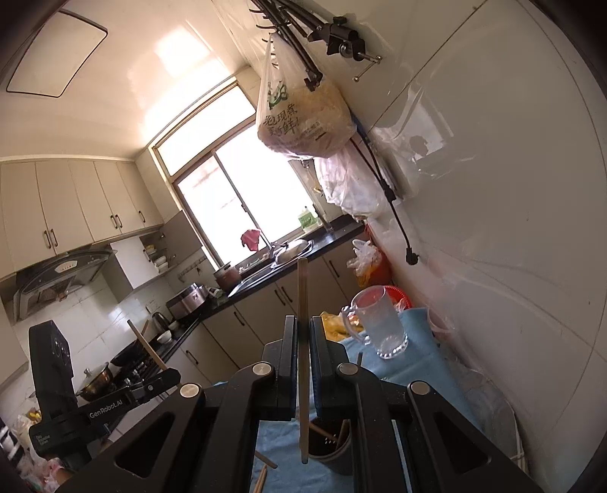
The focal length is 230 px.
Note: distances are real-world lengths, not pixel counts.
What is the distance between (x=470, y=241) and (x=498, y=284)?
8.2cm

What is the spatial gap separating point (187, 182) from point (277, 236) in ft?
3.601

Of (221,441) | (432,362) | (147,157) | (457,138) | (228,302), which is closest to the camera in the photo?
(221,441)

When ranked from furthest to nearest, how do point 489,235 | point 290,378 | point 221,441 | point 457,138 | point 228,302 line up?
point 228,302, point 489,235, point 457,138, point 290,378, point 221,441

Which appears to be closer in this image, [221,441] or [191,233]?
[221,441]

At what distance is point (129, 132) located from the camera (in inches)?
58.43

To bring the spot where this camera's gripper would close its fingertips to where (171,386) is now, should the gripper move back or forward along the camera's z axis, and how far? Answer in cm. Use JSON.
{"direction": "forward", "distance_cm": 5.1}

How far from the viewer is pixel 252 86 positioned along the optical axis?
1.717m

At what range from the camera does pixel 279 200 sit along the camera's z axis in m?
2.028

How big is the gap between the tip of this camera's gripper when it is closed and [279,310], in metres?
1.531

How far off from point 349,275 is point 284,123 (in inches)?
46.75

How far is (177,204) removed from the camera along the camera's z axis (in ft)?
6.668

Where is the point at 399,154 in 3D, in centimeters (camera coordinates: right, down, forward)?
(19.2, -20.7, 38.3)

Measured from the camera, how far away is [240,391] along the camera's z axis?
6.3 centimetres

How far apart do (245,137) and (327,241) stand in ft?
4.227

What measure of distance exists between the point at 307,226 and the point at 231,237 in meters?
0.739

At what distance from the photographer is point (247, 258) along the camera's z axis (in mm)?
2209

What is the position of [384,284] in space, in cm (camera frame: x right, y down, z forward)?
(49.5, 12.5, 128.7)

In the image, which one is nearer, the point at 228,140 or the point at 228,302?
the point at 228,302

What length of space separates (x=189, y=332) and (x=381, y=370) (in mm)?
1501

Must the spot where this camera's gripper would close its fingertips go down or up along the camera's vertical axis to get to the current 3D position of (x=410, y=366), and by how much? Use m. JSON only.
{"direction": "down", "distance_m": 0.173}

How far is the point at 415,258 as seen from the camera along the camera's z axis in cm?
61.1

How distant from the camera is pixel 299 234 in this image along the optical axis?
2070mm

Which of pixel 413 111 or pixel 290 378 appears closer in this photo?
pixel 290 378

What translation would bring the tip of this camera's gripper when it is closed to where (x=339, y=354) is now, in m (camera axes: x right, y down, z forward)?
(0.015, 0.001, -0.041)

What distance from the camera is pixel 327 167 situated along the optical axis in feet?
2.058

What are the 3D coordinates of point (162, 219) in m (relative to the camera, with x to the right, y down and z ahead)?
(-1.402, -0.449, 2.074)
